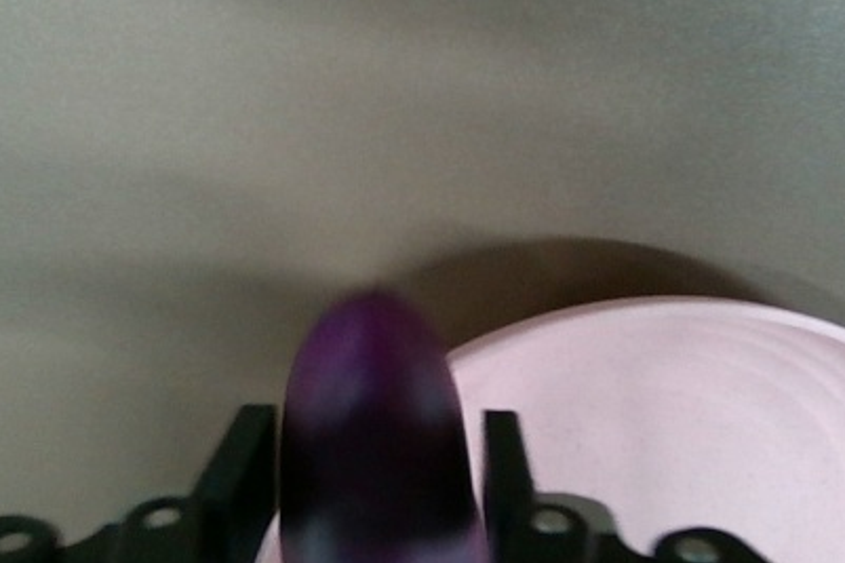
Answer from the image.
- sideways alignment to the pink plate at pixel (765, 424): 0.10 m right
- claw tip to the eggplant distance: 0.03 m
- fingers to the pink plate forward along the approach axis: 0.05 m
